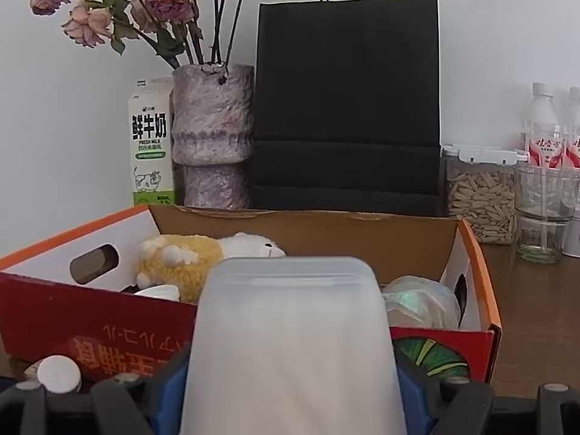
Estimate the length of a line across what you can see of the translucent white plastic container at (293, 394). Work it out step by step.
True size ≈ 4.8 cm
Edge pixels: (187, 377), (396, 376)
Apparent size = √((396 − 187)² + (377 − 376)²) = 209 px
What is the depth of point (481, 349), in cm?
18.9
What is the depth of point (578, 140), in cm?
54.6
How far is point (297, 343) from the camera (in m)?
0.104
